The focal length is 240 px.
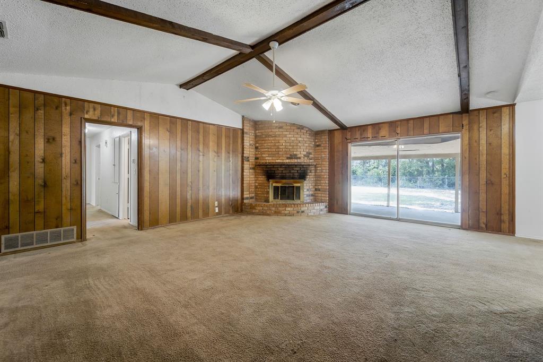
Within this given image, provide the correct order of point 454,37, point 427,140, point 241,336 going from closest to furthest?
point 241,336
point 454,37
point 427,140

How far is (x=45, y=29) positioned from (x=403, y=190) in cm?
694

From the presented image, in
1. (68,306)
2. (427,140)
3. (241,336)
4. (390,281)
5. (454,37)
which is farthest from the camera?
(427,140)

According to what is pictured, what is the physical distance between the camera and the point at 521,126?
4.32 m

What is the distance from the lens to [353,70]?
13.1ft

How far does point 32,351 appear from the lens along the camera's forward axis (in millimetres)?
1507

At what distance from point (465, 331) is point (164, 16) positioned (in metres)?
4.12

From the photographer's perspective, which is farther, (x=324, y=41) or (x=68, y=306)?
(x=324, y=41)

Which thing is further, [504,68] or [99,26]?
[504,68]

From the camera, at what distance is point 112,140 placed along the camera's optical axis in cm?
661

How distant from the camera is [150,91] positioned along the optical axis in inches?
190

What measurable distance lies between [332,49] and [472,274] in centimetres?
342

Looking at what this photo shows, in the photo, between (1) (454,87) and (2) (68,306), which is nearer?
(2) (68,306)

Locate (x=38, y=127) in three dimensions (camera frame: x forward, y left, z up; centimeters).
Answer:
(360, 352, 81)

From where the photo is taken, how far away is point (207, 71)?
14.7 feet

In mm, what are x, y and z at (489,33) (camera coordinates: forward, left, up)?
(2910, -2665, 1804)

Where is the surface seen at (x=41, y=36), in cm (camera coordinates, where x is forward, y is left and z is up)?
(266, 258, 161)

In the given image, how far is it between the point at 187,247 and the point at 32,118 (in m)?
2.99

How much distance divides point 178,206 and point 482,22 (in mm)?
5711

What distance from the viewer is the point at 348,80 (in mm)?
4320

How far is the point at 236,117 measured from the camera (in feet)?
21.2

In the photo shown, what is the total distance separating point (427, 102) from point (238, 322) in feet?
16.9

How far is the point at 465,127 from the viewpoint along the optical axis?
16.1ft
